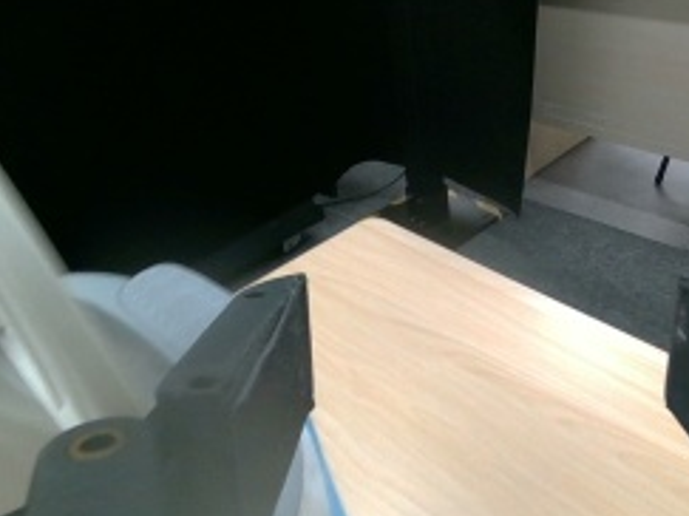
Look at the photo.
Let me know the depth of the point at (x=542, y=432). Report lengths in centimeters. roughly 43.7 centimeters
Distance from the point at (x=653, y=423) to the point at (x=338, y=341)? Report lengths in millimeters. roughly 276 millimeters
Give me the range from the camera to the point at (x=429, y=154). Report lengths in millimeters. roughly 1634 millimeters
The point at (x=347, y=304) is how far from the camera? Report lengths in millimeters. roughly 608 millimeters
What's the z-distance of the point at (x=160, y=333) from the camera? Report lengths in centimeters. roughly 19.5 centimeters
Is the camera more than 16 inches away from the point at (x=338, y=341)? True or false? true
